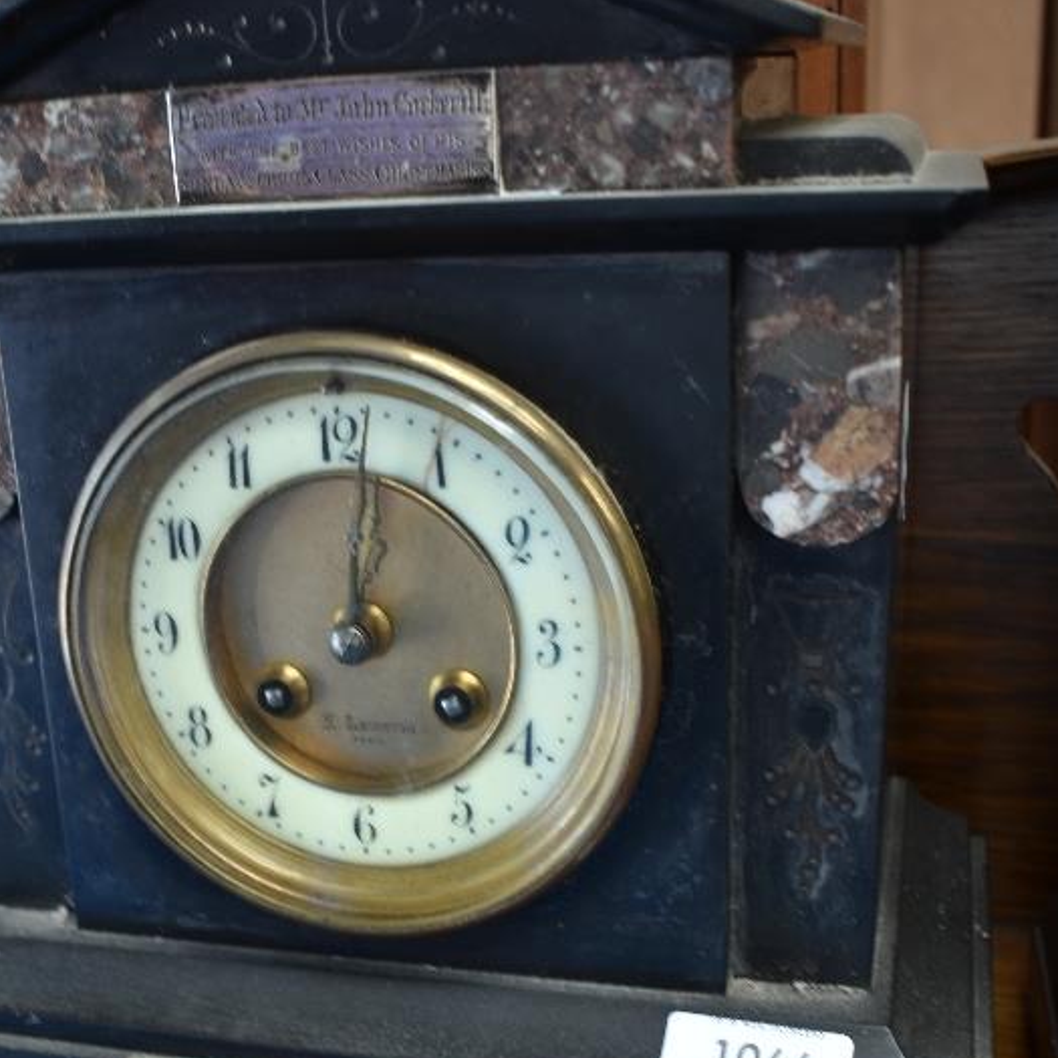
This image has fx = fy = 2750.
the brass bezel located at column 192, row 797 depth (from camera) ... 0.692m.
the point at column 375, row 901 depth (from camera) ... 0.680m.
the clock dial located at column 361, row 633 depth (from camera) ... 0.657m.
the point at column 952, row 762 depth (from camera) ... 0.831m.
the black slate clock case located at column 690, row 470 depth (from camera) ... 0.629m.
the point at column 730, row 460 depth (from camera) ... 0.628m.
